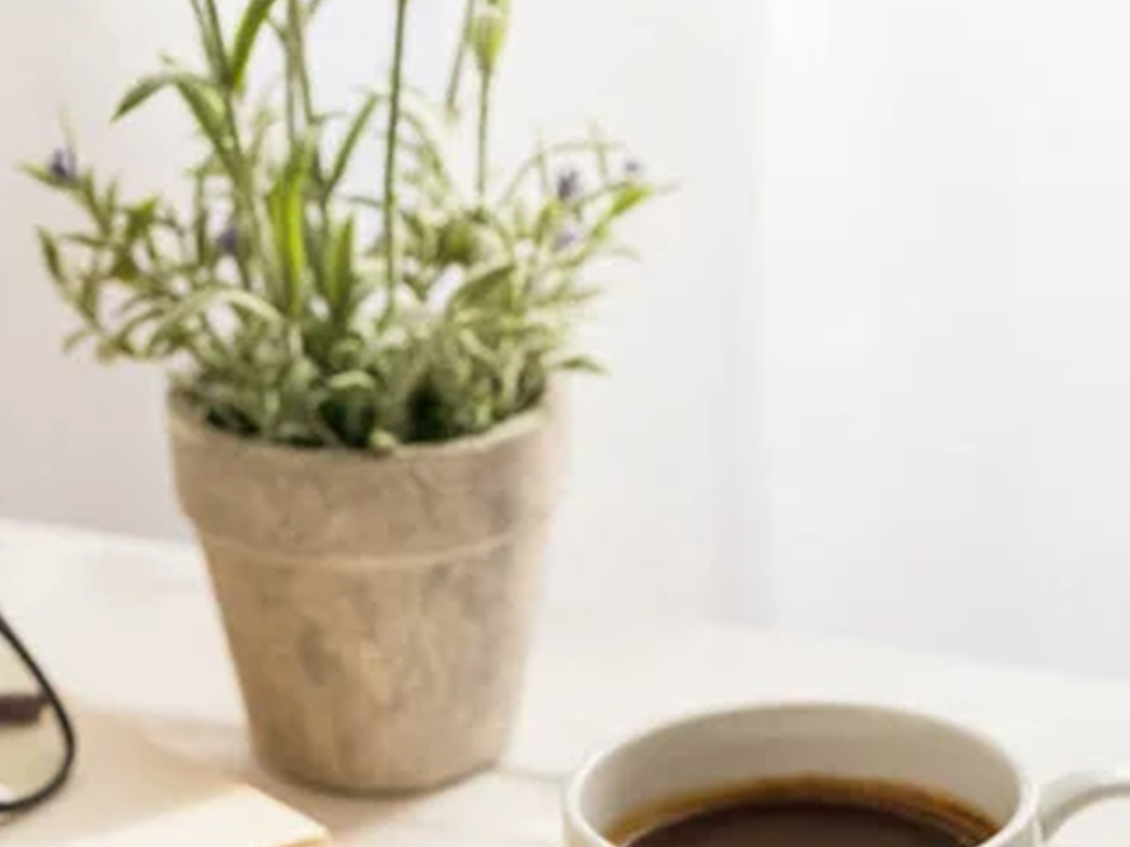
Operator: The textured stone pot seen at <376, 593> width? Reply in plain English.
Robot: From the image, the width of the textured stone pot seen at <376, 593> is estimated at 0.084 m.
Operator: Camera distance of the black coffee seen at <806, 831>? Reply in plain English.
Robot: In camera coordinates, the black coffee seen at <806, 831> has a depth of 0.866 m.
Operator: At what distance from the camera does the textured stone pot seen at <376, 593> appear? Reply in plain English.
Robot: Seen from the camera, the textured stone pot seen at <376, 593> lies at a depth of 0.988 m.
